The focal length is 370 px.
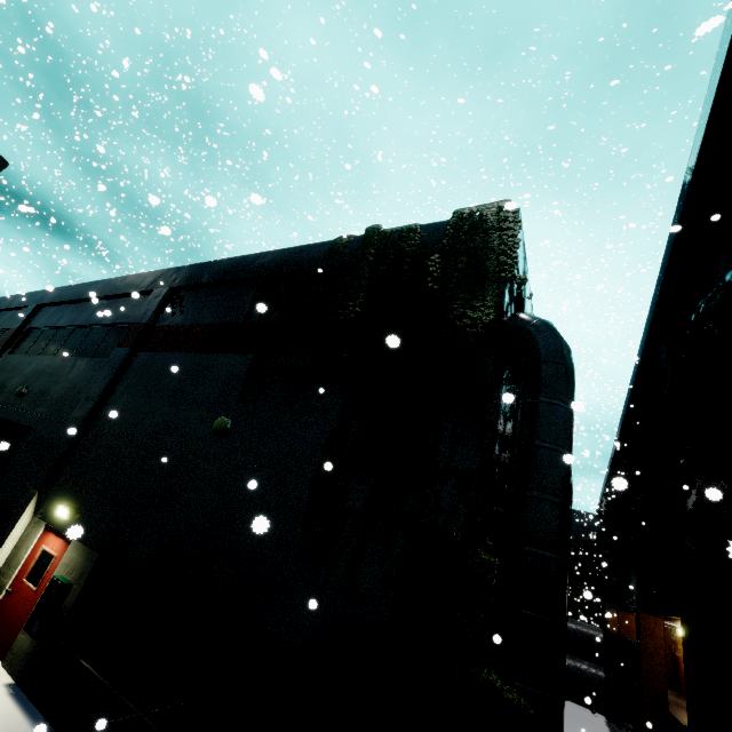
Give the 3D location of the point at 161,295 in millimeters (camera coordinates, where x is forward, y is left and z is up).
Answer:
(12461, 6951, 2395)

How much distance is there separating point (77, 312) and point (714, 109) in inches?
863

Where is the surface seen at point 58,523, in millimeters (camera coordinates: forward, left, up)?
(8945, 7506, -3844)

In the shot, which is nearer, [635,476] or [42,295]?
[635,476]

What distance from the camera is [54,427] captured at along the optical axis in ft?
37.7

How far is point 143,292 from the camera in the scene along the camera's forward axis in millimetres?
13453

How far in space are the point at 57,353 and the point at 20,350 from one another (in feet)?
13.3

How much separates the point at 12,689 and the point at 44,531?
10.8 ft

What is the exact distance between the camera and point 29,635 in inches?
286

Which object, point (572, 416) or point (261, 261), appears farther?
point (261, 261)

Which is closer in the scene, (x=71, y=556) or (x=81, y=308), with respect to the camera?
(x=71, y=556)

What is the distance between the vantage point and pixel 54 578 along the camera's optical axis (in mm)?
7777

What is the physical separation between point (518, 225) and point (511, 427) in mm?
4706

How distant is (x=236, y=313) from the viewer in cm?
1029

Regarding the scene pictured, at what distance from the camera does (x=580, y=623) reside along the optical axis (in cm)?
2219

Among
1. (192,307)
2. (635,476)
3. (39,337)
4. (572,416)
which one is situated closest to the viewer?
(572,416)

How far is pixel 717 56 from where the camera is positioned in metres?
8.03

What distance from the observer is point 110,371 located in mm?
11312

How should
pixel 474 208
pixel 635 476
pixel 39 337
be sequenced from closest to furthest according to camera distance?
pixel 474 208 < pixel 635 476 < pixel 39 337

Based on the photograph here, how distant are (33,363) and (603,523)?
55160mm

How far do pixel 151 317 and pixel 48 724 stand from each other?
9795mm

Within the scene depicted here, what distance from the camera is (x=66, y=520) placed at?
886 centimetres

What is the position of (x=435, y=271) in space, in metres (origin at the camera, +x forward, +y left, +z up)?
(7.72, -1.46, 1.99)
